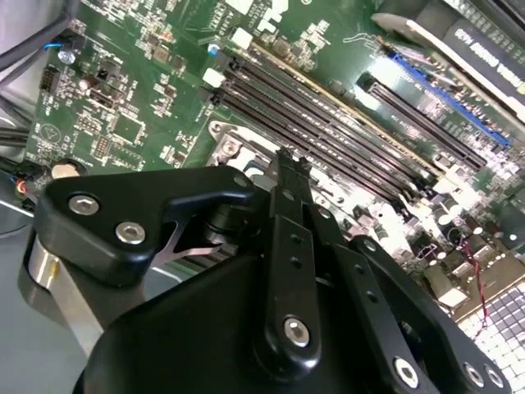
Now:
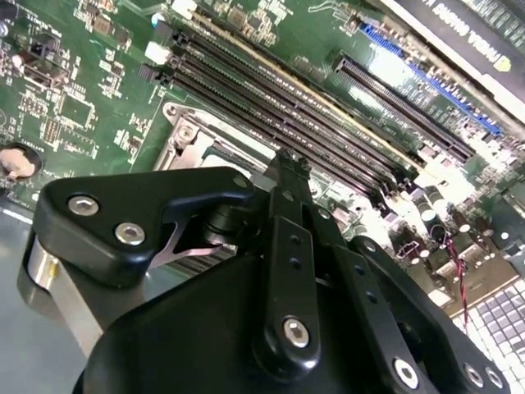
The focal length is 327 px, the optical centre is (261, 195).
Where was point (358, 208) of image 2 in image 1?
[380, 215]
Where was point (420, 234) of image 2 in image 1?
[436, 237]
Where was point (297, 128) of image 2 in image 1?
[329, 142]
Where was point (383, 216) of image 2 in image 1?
[406, 221]
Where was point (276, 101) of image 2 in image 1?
[312, 119]
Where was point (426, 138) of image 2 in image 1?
[443, 150]
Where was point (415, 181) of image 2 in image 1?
[434, 189]
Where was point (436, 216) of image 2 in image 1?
[451, 220]
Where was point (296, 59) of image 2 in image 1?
[331, 82]
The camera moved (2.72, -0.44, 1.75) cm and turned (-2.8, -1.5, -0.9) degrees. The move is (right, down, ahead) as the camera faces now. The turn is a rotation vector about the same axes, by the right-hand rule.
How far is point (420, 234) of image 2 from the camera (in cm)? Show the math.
In image 1: (436, 237)
Lens distortion: small
Corrected for the turn = (436, 237) rotated by (2.8, 1.5, 0.9) degrees = (446, 224)
Disparity in x = 446 − 420 = 26 px
Pixels from centre = 446 − 261 = 185 px
Depth = (focal length × move right − pixels from centre × move ahead) / disparity = (327 × 2.72 − 185 × 1.75) / 26 = (889.44 − 323.75) / 26 = 565.69 / 26 = 21.8 cm
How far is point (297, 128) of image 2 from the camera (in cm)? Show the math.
In image 1: (329, 142)
Lens distortion: small
Corrected for the turn = (329, 142) rotated by (2.8, 1.5, 0.9) degrees = (340, 126)
Disparity in x = 340 − 297 = 43 px
Pixels from centre = 340 − 261 = 79 px
Depth = (focal length × move right − pixels from centre × move ahead) / disparity = (327 × 2.72 − 79 × 1.75) / 43 = (889.44 − 138.25) / 43 = 751.19 / 43 = 17.5 cm
